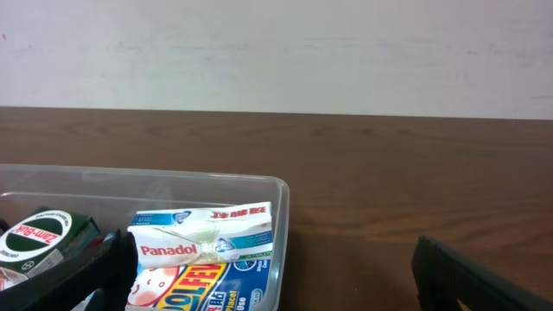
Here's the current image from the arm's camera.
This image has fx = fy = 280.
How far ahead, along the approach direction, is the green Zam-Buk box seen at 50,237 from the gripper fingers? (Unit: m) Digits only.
0.111
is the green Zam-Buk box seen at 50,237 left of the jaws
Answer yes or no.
Yes.
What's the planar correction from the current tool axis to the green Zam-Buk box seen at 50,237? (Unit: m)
0.189 to the left; 0.090 down
